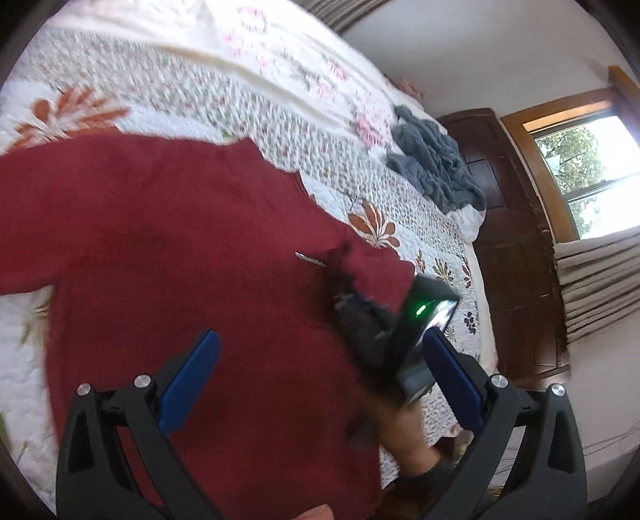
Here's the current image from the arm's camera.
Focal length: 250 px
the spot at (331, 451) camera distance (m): 0.268
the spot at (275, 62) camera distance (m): 0.461
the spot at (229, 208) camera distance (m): 0.275
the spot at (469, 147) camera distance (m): 1.237
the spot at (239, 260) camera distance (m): 0.265
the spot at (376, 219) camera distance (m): 0.516
